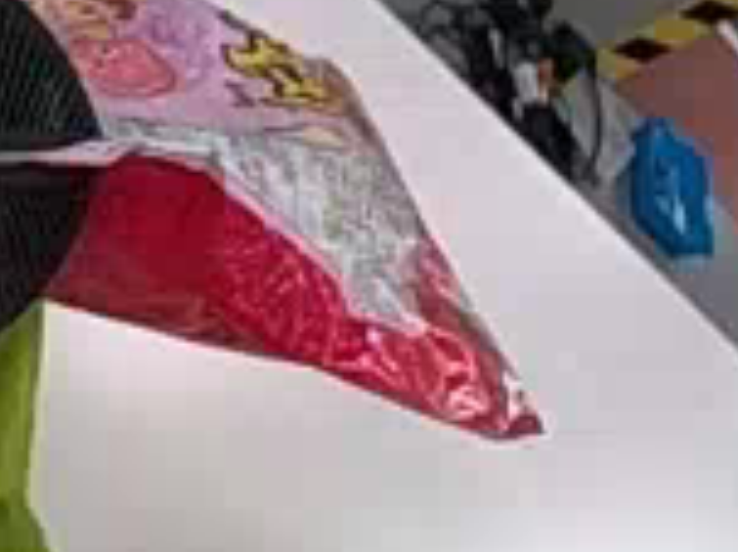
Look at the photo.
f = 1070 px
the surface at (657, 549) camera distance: 62.3cm.
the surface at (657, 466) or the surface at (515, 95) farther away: The surface at (515, 95).
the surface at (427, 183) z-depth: 57.0cm.
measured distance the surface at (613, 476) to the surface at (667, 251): 187.0cm.
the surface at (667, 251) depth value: 239.9cm.
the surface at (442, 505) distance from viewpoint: 50.1cm.
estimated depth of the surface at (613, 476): 61.6cm.
